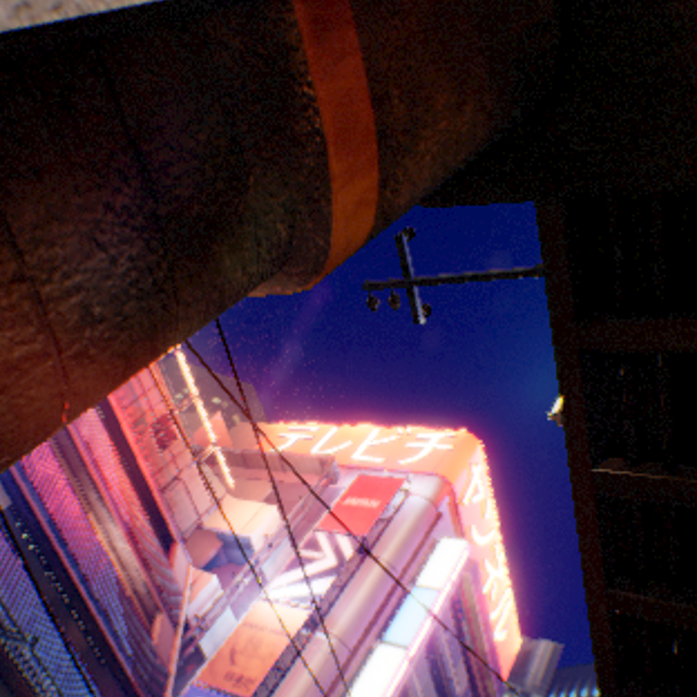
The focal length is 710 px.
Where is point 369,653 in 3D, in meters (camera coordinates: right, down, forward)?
(0.81, 12.52, 27.93)

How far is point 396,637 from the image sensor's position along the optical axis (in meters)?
28.1

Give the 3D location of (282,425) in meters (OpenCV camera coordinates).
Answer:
(-4.25, 4.99, 44.04)

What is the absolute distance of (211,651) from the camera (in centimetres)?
2726

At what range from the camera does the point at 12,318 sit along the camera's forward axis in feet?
4.77

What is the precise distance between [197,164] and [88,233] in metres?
0.43

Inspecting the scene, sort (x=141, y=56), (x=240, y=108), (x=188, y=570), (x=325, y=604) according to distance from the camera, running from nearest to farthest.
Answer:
(x=141, y=56) < (x=240, y=108) < (x=188, y=570) < (x=325, y=604)

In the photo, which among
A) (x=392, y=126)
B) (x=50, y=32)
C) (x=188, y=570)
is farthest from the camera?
(x=188, y=570)

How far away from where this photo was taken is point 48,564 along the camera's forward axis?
18.3 m

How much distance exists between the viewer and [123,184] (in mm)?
1716

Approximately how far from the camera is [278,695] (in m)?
24.5

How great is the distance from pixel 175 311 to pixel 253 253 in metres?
0.38

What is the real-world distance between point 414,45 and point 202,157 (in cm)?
128

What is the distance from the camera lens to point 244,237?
214 centimetres

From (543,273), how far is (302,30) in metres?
5.26

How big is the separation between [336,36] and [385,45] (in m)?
0.33

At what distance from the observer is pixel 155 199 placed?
1801mm

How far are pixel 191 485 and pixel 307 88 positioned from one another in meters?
27.7

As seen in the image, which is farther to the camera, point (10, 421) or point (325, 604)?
point (325, 604)

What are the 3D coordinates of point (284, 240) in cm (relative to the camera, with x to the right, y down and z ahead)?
(-21, -33, 235)

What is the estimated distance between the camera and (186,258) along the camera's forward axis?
1911 mm

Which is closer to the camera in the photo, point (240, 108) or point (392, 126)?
point (240, 108)

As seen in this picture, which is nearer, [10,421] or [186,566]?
[10,421]
